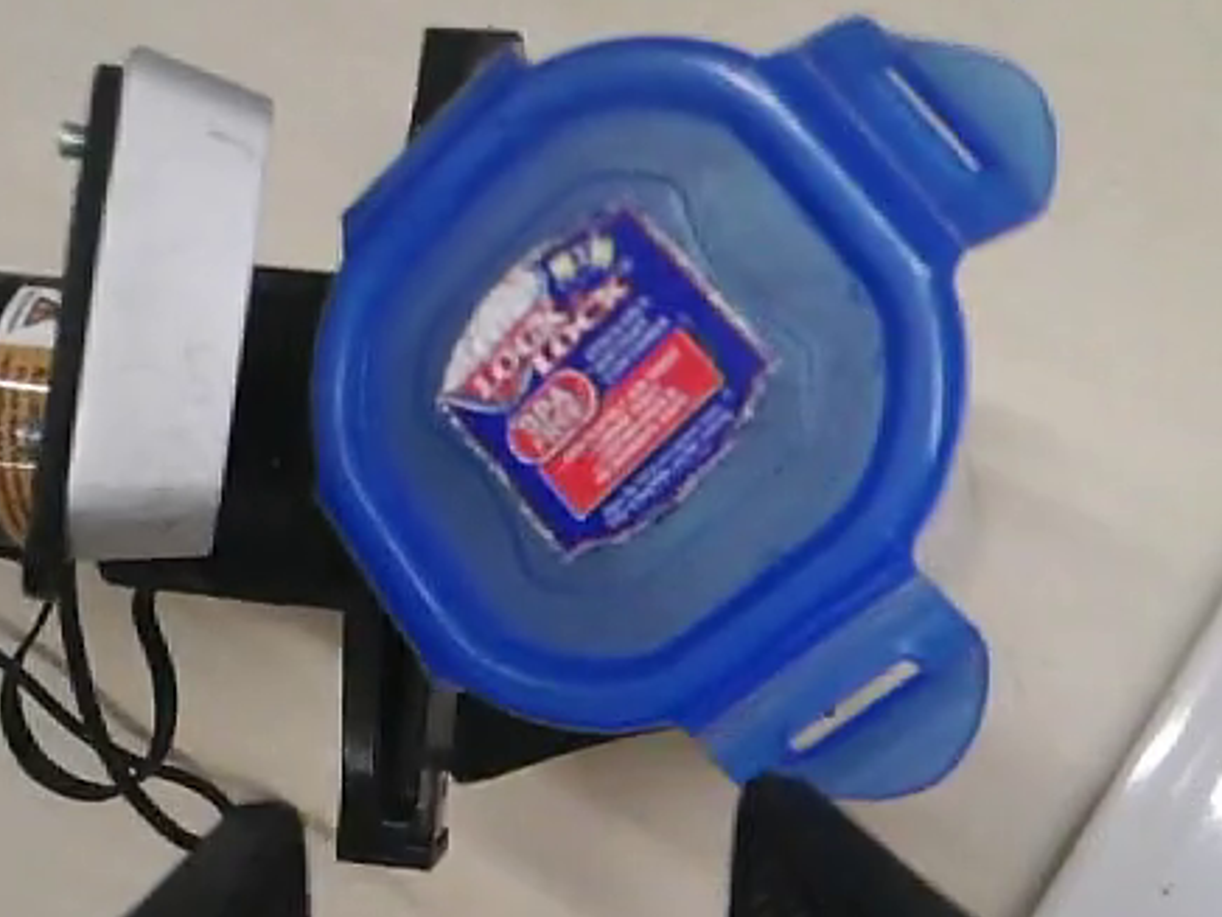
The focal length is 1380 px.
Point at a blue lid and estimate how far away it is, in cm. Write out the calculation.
Location: (643, 346)
Opposite edges: (624, 730), (713, 46)
Apparent span = sqrt((713 - 624)^2 + (730 - 46)^2) = 690 px
Actual span ≈ 9.2 cm
Distance from the camera = focal length * actual span / apparent span = 1380 * 9.2 / 690 = 18.4 cm
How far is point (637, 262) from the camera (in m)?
0.190
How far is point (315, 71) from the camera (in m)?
0.413
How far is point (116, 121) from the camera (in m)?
0.202
